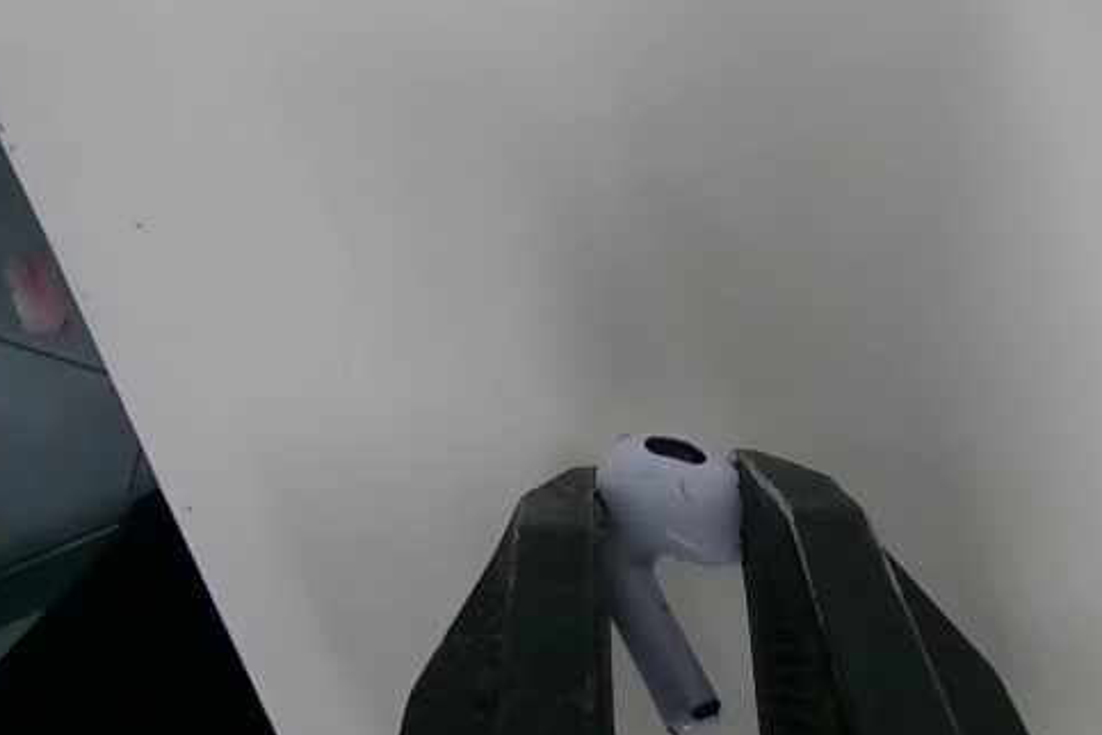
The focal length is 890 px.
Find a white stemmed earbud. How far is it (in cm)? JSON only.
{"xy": [671, 498], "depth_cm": 9.2}
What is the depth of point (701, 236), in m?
0.107
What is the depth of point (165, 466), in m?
0.117
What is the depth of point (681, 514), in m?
0.092
